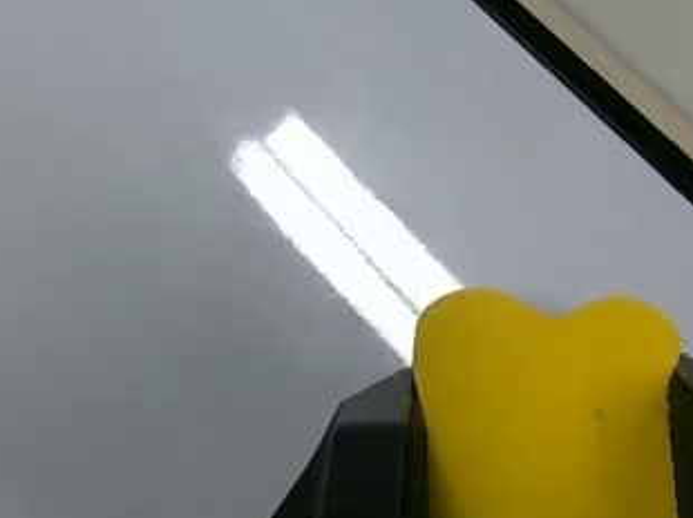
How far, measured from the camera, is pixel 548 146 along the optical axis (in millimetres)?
118

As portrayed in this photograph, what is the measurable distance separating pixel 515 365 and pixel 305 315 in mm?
33

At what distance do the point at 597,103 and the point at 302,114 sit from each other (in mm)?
41

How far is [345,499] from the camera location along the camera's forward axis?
0.071m

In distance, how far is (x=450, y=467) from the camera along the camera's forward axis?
88 millimetres

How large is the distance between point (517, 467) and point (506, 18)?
6.8cm

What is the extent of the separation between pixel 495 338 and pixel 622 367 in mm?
14

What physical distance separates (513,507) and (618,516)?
11mm

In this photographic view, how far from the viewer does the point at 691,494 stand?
80 millimetres

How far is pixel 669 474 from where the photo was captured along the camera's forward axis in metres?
0.087

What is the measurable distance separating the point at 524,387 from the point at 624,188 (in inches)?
1.48

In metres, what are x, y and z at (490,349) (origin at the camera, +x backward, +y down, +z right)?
(-0.095, 0.010, 0.016)

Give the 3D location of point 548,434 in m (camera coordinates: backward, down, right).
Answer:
(-0.089, 0.018, 0.021)

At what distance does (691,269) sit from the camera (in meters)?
0.109

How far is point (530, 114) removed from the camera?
0.392 ft

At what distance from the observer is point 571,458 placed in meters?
0.087

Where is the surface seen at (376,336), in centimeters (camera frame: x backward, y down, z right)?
(-11.4, 1.0, 0.4)

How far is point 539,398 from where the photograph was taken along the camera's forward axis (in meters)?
0.091
